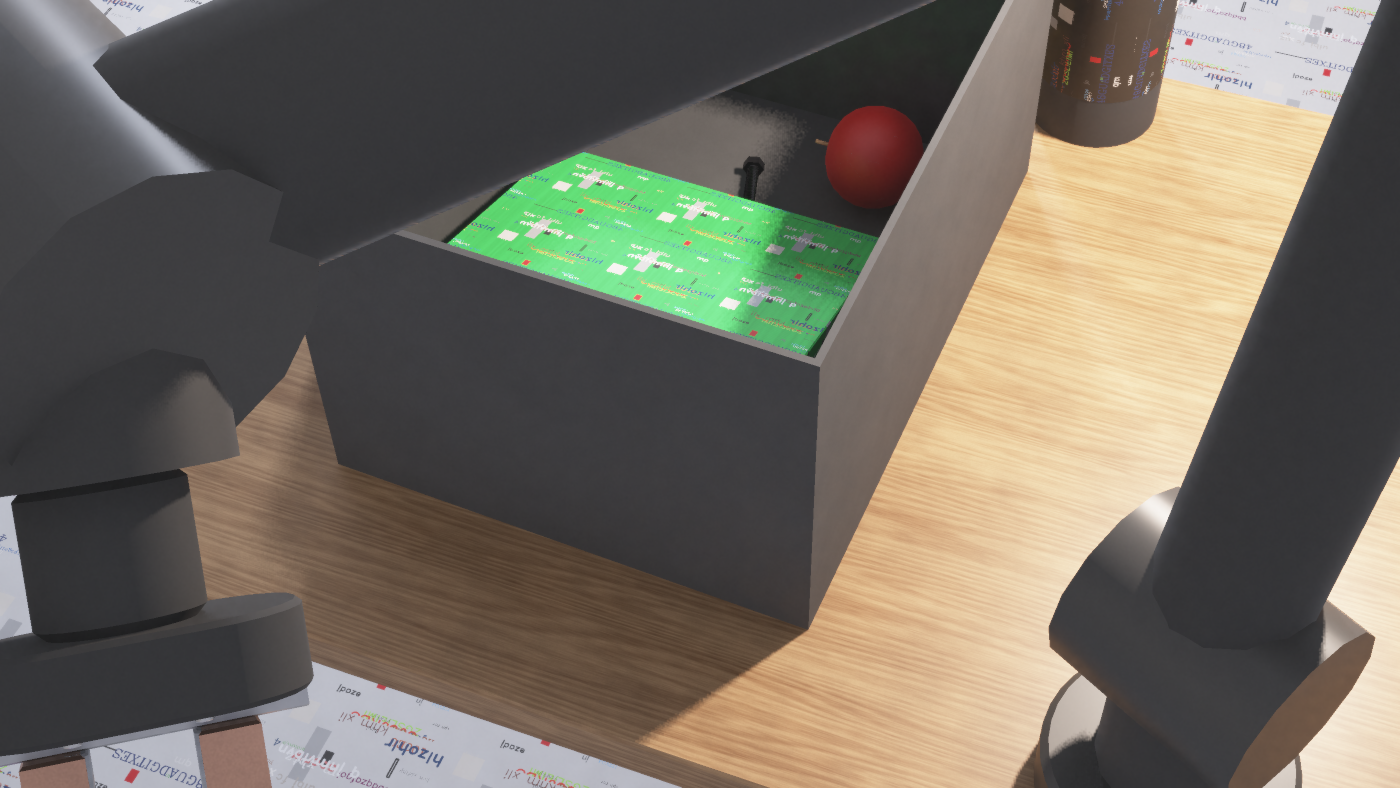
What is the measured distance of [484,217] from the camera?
1158 millimetres

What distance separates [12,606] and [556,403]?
109.5 cm

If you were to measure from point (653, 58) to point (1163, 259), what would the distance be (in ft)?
2.630

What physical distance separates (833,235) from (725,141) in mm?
178

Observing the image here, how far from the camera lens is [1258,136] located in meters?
1.327

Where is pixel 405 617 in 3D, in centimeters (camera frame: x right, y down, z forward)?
(-16.4, 12.4, 108.3)

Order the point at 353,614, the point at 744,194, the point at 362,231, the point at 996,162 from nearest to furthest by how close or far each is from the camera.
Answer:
the point at 362,231 < the point at 353,614 < the point at 996,162 < the point at 744,194

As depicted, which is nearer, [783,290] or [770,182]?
[783,290]

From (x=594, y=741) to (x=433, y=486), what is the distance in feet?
0.611

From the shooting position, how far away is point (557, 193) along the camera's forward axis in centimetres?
119.1

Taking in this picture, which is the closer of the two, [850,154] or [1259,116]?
[850,154]

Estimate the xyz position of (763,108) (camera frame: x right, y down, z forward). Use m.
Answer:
(0.044, -0.198, 1.350)

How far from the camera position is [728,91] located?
1.362m

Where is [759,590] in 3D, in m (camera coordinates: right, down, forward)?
(0.033, 0.108, 1.065)

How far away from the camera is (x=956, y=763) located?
40.06 inches

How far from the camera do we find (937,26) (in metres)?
1.247

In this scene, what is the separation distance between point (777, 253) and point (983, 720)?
0.303 meters

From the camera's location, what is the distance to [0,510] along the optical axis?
1987mm

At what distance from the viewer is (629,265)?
3.704ft

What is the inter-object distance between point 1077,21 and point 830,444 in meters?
0.419

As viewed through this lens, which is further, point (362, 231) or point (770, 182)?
point (770, 182)

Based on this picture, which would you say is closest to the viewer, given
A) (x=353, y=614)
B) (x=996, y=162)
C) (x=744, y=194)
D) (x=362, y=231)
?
(x=362, y=231)

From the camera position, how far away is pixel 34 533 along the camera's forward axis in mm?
514
